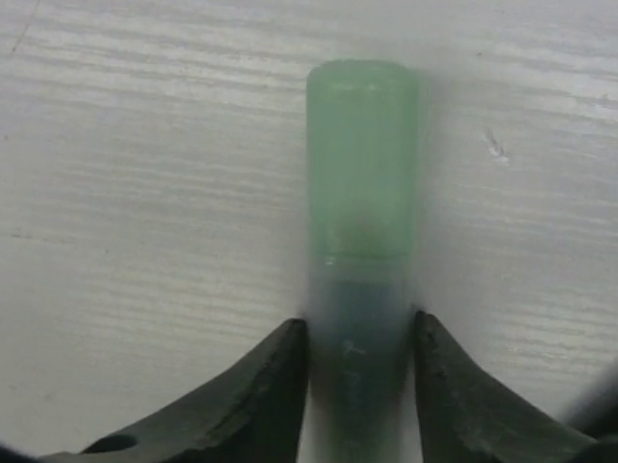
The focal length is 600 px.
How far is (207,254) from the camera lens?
0.493ft

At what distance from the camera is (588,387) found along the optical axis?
142 mm

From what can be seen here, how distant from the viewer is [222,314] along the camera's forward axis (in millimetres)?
154

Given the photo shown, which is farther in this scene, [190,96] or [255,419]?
[190,96]

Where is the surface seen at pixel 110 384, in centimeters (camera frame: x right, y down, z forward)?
(-5.2, 4.1, 16.4)

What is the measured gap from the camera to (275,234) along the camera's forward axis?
0.146 m

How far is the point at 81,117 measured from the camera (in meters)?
0.148

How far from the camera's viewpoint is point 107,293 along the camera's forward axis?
158 millimetres

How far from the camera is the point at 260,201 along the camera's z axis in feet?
0.476

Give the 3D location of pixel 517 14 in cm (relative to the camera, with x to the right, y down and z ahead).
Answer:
(4.4, -4.7, 12.5)

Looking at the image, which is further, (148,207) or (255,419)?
(148,207)

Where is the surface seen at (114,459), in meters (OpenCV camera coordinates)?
(-0.022, 0.026, 0.070)

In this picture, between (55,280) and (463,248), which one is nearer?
(463,248)

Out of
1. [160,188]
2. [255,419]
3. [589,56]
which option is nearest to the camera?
[255,419]

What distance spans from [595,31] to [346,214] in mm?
66

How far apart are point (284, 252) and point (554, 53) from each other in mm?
76

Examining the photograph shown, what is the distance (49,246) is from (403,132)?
0.093 meters

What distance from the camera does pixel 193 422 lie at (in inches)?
3.36

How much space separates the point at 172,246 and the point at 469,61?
8.3 centimetres

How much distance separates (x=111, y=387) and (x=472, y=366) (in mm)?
103

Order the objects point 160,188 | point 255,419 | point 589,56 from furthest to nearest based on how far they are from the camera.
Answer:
point 160,188, point 589,56, point 255,419

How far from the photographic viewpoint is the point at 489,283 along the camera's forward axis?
0.140 m

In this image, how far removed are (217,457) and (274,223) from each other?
0.082 metres
